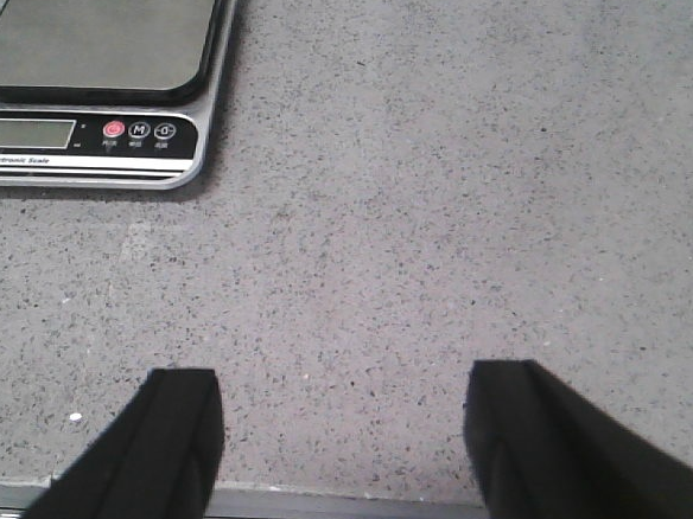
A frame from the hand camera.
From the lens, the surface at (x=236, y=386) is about 272 millimetres away.
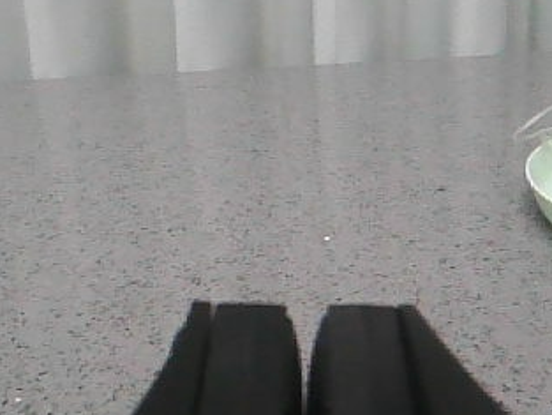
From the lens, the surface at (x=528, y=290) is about 356 millimetres away.
